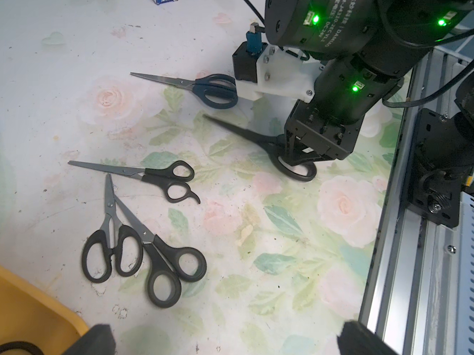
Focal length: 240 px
In gripper coordinates, the offset from the fingertips to the dark blue scissors at x=215, y=85 is 2 cm left, 5 cm up and 32 cm forward.
In this image, the longer scissors at x=163, y=178 sits on the gripper's left.
